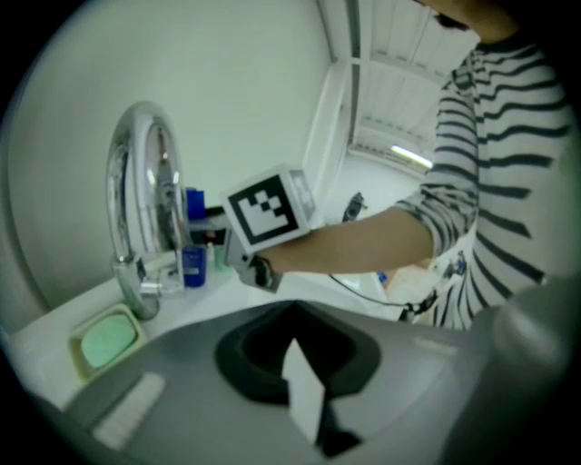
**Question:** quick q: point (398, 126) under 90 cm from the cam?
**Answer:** No

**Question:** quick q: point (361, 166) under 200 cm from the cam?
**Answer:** No

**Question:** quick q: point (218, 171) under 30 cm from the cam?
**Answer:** No

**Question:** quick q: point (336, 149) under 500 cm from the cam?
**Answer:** Yes

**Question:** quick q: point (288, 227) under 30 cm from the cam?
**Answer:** Yes

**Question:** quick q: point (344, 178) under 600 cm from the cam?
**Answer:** Yes

